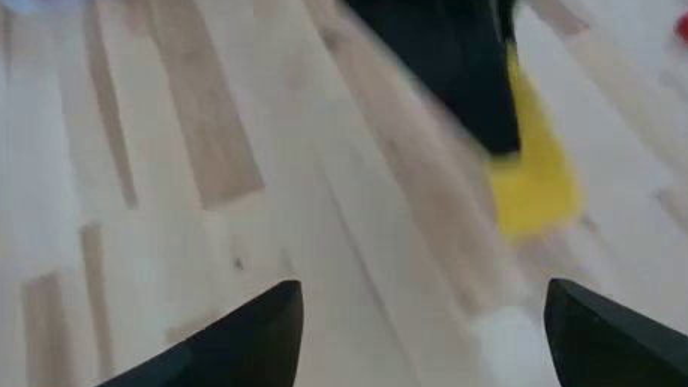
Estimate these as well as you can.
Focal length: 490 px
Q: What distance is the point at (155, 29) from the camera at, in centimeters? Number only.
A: 46.2
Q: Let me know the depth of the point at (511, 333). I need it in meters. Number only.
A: 0.283
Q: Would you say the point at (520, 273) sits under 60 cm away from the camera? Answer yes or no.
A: Yes.
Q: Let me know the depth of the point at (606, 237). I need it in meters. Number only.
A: 0.305
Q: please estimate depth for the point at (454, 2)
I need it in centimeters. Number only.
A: 16.0
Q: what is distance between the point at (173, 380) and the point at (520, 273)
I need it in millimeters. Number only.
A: 275
